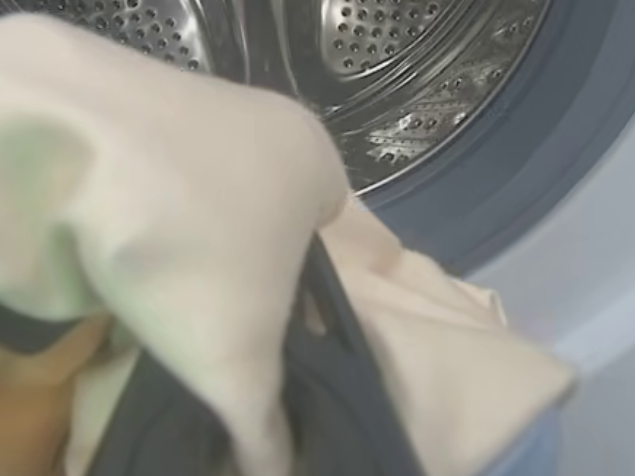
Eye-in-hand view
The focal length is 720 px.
1. pixel column 593, row 102 further than 200 mm from cam
Yes
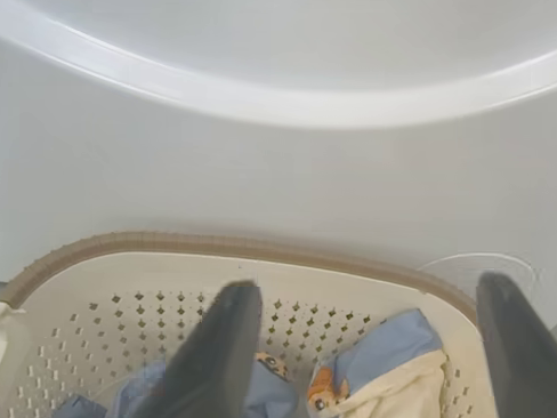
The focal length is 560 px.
2. pixel column 376, row 403 further than 700 mm from cam
No
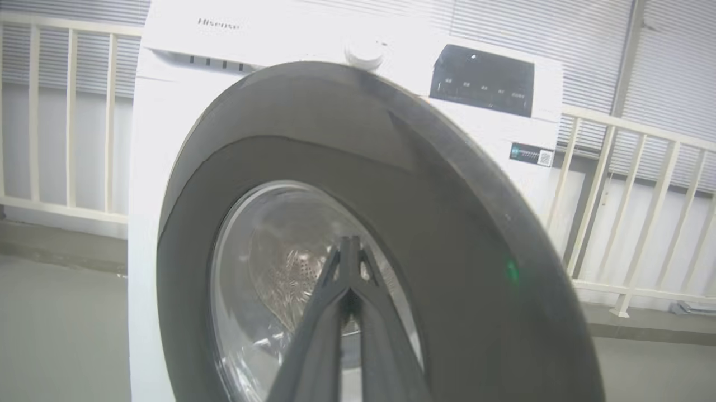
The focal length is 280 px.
3. pixel column 623, row 295 further than 3000 mm from cam
No
